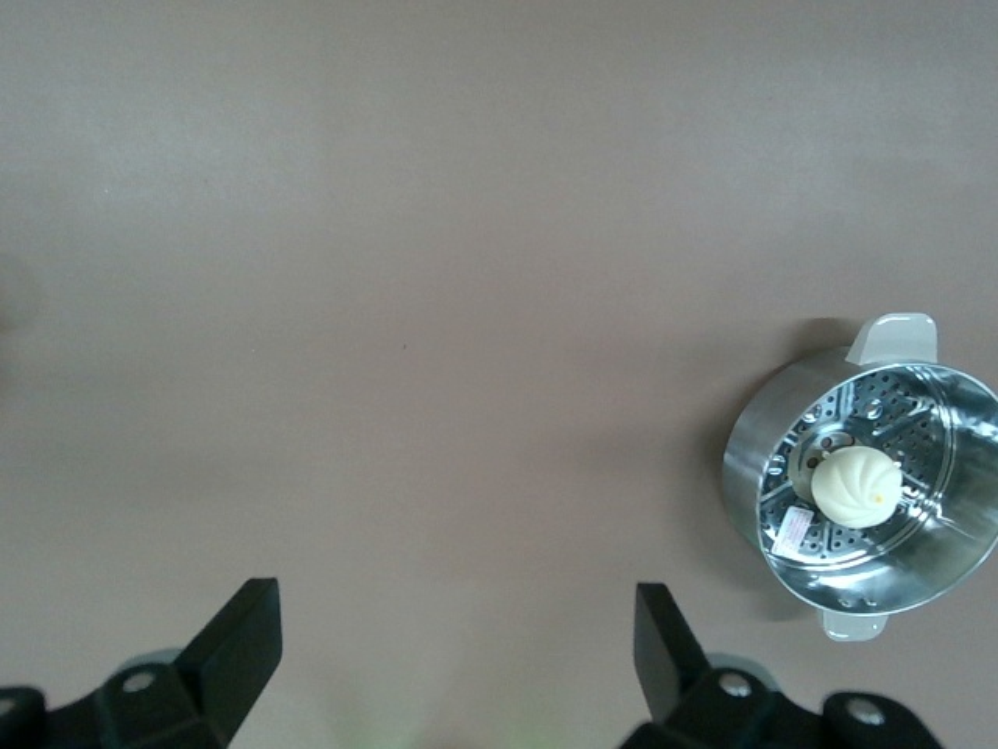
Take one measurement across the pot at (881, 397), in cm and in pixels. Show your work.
Actual span ≈ 25.4 cm
Opposite edges: (789, 365), (961, 580)
Apparent span = √((961 − 789)² + (580 − 365)²) = 275 px
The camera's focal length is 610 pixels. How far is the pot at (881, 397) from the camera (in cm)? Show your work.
Depth = focal length × actual span / apparent span = 610 × 25.4 / 275 = 56.3 cm
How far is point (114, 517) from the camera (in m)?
0.57
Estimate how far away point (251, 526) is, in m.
0.58
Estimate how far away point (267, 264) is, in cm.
51.9
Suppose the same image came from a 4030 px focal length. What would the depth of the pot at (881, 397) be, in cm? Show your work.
Depth = focal length × actual span / apparent span = 4030 × 25.4 / 275 = 372.2 cm
